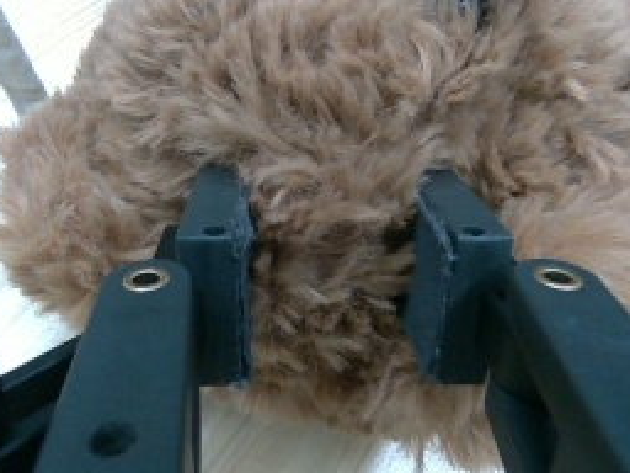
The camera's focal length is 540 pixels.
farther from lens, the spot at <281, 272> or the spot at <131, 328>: The spot at <281, 272>.
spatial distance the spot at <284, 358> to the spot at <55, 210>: 2 inches.
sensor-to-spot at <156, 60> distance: 4 inches.
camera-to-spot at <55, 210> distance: 4 inches.
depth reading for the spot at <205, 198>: 4 inches.
